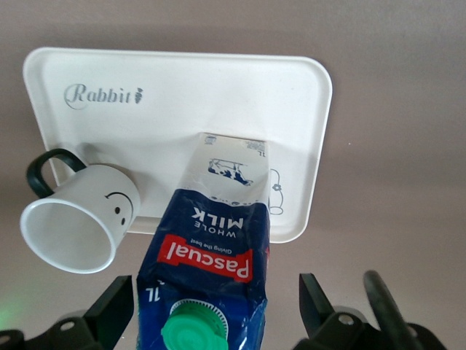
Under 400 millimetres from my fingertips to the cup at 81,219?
yep
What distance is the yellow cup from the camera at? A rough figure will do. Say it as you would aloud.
not in view
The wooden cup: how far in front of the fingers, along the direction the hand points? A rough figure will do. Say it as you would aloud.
not in the image
